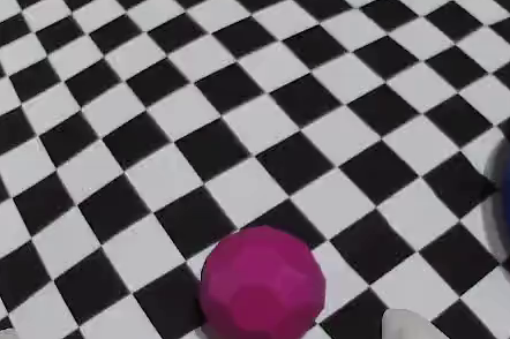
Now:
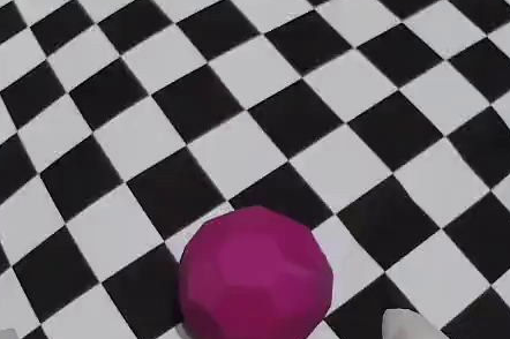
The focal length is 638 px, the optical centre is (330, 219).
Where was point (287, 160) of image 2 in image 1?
[288, 197]
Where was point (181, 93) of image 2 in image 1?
[199, 141]
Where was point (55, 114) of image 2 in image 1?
[90, 156]
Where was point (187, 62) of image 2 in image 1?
[203, 115]
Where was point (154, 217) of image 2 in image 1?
[177, 241]
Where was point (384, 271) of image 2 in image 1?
[369, 285]
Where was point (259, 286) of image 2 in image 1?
[266, 285]
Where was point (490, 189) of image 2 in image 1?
[459, 219]
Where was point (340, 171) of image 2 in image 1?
[333, 205]
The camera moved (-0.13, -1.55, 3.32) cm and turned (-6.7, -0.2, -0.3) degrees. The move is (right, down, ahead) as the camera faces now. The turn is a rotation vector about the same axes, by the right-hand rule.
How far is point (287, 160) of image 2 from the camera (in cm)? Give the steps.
Match in image 1: (288, 197)
Lens distortion: small
Corrected for the turn = (288, 197) rotated by (6.7, 0.2, 0.3) degrees = (290, 121)
Disparity in y = 121 - 160 = -39 px
Pixels from centre = 121 - 219 = -98 px
Depth = (focal length × move down - pixels from centre × move ahead) / disparity = (638 × (-1.55) - (-98) × 3.32) / (-39) = (-988.9 - (-325.36)) / (-39) = -663.54 / (-39) = 17.0 cm
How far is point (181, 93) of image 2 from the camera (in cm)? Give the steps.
Match in image 1: (199, 141)
Lens distortion: too large to triangulate
Depth ≈ 17.8 cm
